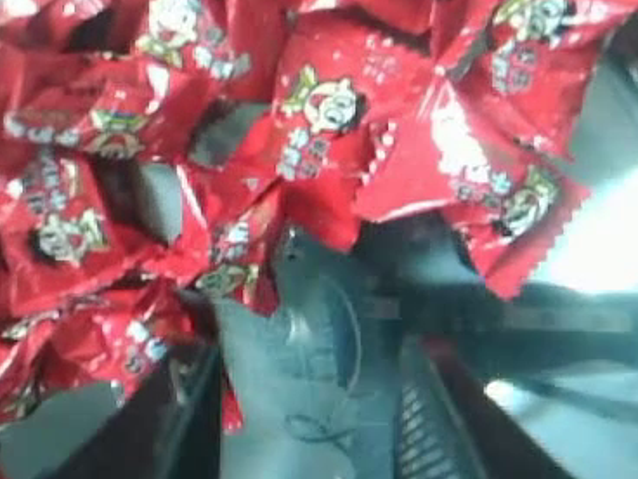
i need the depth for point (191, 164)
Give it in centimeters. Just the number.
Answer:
16.8
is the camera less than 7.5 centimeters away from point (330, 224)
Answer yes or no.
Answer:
no
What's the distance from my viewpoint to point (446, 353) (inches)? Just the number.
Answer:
4.4
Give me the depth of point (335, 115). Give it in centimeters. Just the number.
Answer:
16.4
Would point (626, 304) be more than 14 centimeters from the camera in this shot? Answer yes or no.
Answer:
yes
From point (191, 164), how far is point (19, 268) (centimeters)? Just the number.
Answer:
4.1
